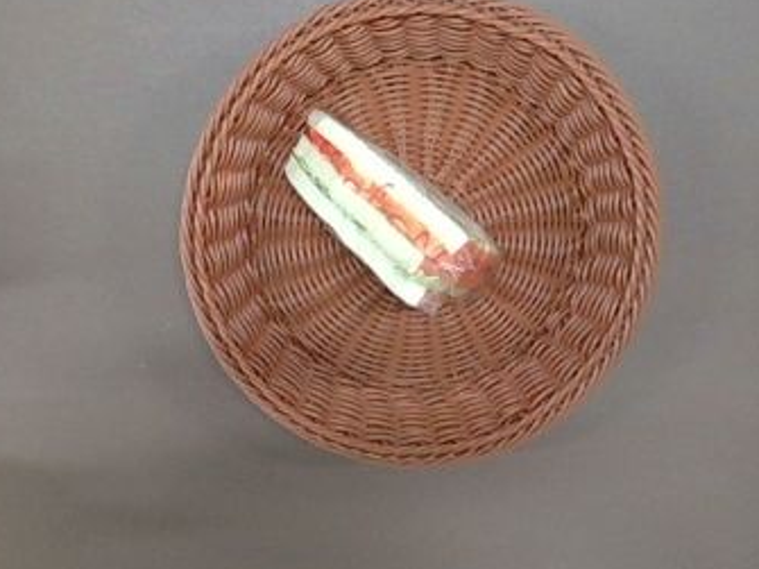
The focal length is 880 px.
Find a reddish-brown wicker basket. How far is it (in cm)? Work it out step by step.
Location: (472, 87)
Endpoints: (182, 225), (658, 225)
Apparent size = 658 - 182 = 476 px
Physical size ≈ 29.0 cm
Depth = focal length · physical size / apparent size = 880 · 29.0 / 476 = 53.6 cm
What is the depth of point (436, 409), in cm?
59.3
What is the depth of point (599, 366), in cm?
55.7
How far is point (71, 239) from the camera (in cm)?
59.5
